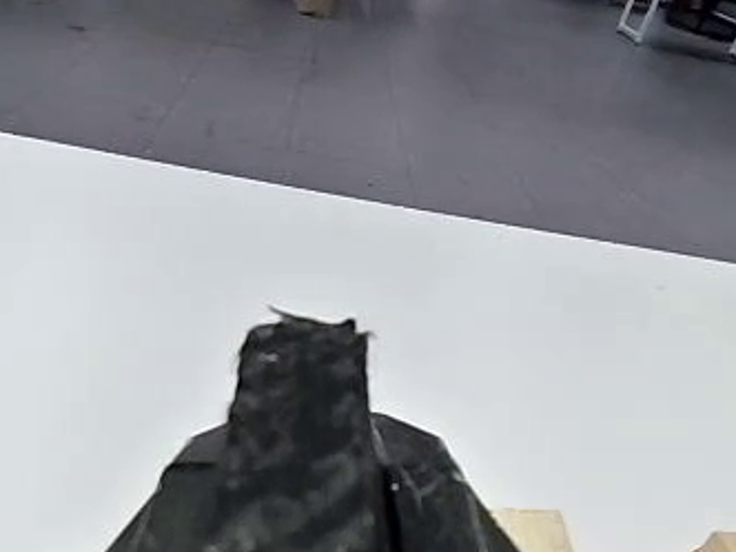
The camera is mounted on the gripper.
Along the camera's optical axis, how much farther is the surface at x=533, y=335 than the surface at x=92, y=444 (cm)? Return JSON.
Answer:
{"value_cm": 11}
The surface at x=734, y=311 vs the surface at x=641, y=428: is the first one farther from the camera? Return JSON.
Answer:
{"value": true}
The surface at x=672, y=360 closer than the surface at x=211, y=338? Return JSON.
Answer:
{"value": false}
What depth does the camera see the surface at x=185, y=311 at (cm)? Return JSON.
Answer:
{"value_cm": 29}
How far off is the surface at x=211, y=338 from the surface at x=734, y=311 (cm)? Return JSON.
Answer:
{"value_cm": 29}
